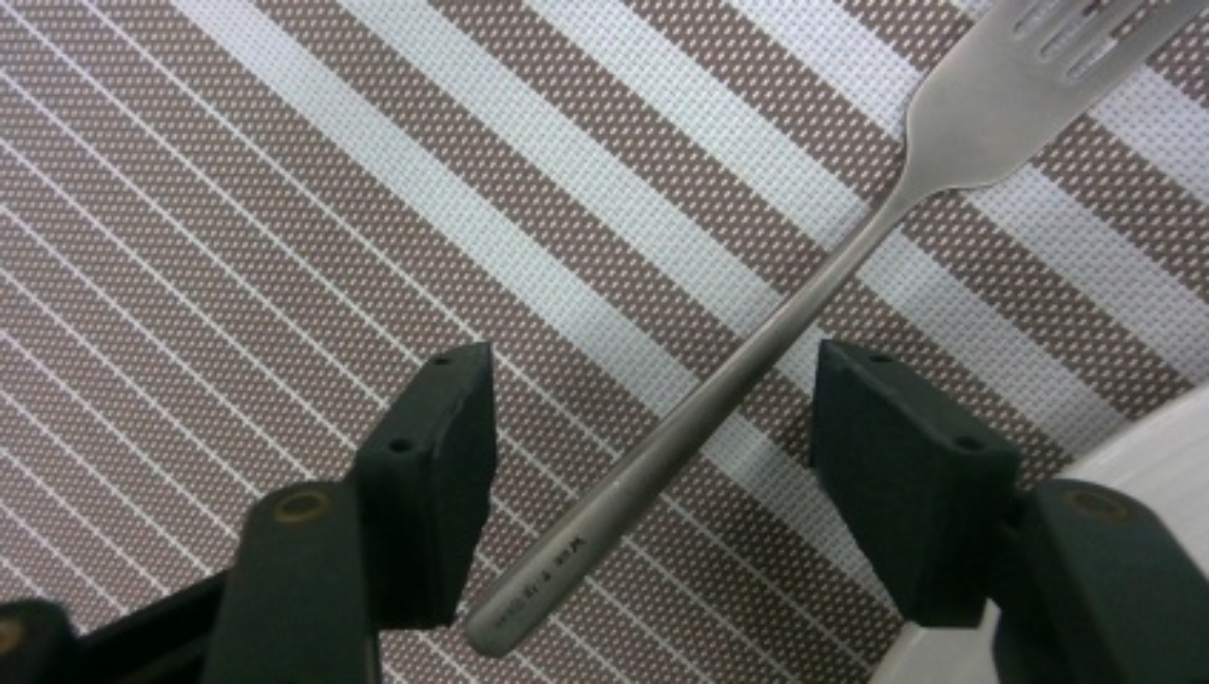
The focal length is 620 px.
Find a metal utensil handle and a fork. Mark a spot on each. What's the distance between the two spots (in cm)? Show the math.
Metal utensil handle: at (577, 542), depth ≈ 12.9 cm
Fork: at (1025, 69), depth ≈ 11.0 cm
Difference in the image plane ≈ 12.1 cm
Depth difference = 12.9 - 11.0 = 1.9 cm
Distance = sqrt(difference in the image plane^2 + depth difference^2) = sqrt(12.1^2 + 1.9^2) = 12.2 cm
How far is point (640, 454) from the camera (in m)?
0.127
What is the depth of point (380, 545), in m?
0.070
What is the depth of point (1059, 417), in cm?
11.7
